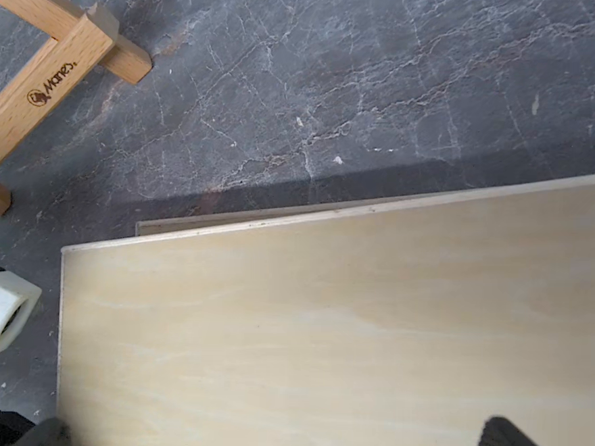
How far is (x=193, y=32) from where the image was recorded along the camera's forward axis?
299 mm

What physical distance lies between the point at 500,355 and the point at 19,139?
298mm

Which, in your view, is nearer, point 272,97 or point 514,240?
point 514,240

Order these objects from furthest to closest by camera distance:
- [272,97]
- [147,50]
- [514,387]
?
[147,50], [272,97], [514,387]

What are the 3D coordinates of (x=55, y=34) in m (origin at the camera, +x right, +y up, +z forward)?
(-0.153, 0.112, 0.275)

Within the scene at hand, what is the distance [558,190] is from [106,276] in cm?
21.9

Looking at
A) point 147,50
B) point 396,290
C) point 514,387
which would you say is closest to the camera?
point 514,387

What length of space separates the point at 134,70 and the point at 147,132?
0.04 metres

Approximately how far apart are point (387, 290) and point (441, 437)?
0.179 ft

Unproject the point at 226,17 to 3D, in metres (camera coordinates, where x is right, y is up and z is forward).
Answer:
(-0.047, 0.125, 0.287)

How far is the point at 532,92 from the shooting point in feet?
0.66

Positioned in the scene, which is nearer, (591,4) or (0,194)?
(591,4)

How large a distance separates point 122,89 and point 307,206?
176 mm

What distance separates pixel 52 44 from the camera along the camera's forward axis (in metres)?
0.28

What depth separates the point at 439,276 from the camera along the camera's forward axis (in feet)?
0.62

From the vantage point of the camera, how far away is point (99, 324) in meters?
0.25

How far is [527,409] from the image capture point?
0.558ft

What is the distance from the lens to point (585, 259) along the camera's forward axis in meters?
0.17

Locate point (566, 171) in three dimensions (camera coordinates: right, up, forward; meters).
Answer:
(0.111, 0.021, 0.193)

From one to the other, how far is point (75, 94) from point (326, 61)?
215mm

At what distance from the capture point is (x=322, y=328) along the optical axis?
0.20 metres

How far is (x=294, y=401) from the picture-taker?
20.4 cm

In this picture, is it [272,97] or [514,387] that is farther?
[272,97]
